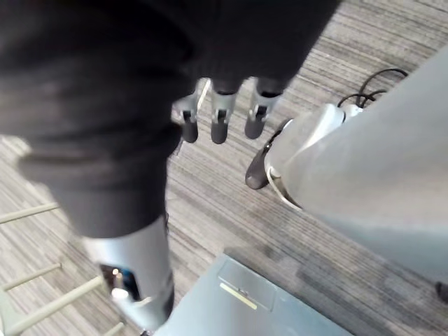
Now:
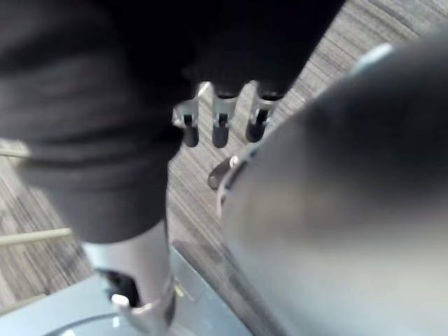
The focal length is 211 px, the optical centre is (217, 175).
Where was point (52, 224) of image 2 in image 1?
hidden
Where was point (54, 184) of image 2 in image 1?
on the gripper
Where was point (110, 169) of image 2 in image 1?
on the gripper
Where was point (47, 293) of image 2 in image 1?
[124, 321]
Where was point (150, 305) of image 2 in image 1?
on the gripper
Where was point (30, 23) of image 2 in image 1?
on the gripper
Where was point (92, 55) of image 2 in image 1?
on the gripper
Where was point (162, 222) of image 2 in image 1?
on the gripper
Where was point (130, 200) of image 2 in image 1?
on the gripper
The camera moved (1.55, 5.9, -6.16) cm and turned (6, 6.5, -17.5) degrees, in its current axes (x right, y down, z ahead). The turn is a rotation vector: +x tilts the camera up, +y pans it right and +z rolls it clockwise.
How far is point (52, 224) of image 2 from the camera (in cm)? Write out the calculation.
Same point in image 1: hidden, so can't triangulate
Estimated depth ≈ 75.9 cm
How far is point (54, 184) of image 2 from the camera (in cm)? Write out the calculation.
Same point in image 1: it moves with the camera, so can't triangulate
Estimated depth ≈ 4.9 cm
